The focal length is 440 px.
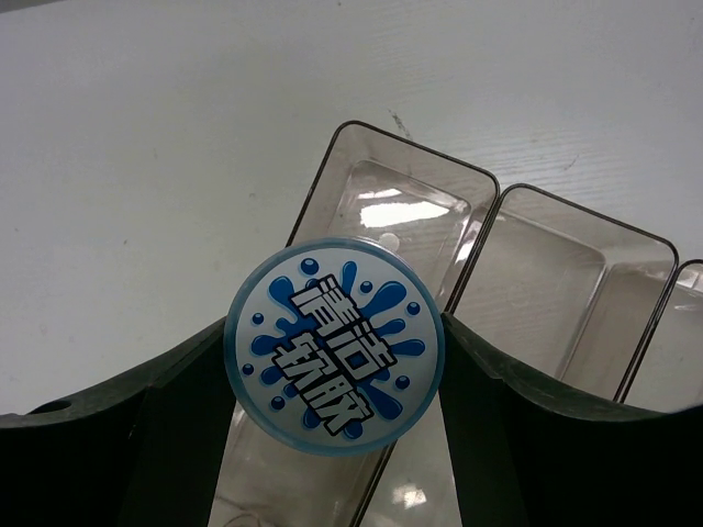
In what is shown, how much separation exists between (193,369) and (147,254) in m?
0.196

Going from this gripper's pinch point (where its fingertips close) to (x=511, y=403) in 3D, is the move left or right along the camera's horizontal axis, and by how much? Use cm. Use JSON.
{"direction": "right", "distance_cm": 3.3}

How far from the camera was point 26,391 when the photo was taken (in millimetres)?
273

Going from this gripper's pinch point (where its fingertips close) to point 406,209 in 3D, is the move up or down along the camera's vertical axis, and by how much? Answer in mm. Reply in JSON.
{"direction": "up", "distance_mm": 53}

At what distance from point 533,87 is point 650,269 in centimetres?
12.4

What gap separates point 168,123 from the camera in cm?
27.4

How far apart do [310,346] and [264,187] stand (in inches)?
6.56

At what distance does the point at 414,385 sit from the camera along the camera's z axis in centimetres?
12.1

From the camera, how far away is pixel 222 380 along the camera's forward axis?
0.121 m

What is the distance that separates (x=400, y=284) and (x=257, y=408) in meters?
0.053

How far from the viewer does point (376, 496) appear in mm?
249

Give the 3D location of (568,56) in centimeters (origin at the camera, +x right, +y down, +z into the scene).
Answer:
(12.6, -12.4, 25.2)

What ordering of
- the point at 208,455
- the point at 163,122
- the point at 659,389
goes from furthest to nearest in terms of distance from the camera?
the point at 163,122
the point at 659,389
the point at 208,455

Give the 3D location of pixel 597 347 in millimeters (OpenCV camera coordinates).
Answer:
(136, 45, 241)

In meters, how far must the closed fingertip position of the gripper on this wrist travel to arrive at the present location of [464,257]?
0.124

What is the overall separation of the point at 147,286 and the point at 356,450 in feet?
0.656

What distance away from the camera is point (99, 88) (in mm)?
279

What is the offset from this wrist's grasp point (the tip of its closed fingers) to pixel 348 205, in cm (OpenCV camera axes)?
(0.2, -5.5, 10.9)

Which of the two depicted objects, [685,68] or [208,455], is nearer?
[208,455]

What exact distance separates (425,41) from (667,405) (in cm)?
25.0

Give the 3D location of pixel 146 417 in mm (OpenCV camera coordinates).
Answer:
(-38, 27, 78)

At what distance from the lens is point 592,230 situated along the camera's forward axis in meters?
0.242

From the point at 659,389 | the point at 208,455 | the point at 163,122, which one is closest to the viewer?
the point at 208,455

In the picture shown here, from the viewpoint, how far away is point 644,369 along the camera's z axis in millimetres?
238

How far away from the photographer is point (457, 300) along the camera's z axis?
0.243 meters

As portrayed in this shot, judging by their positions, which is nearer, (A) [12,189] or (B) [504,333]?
(B) [504,333]
